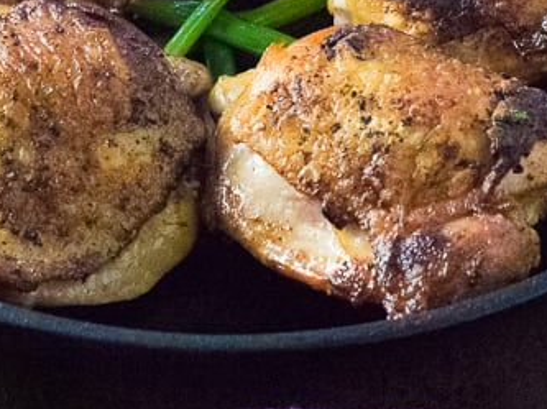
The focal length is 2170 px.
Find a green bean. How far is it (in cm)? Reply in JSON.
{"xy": [216, 28], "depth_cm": 64.2}
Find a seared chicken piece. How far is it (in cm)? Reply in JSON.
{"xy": [25, 150], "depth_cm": 57.1}
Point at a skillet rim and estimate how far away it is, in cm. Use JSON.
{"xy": [133, 335], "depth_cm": 52.5}
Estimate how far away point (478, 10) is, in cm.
61.2
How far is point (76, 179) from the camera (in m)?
0.572
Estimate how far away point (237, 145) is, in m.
0.586
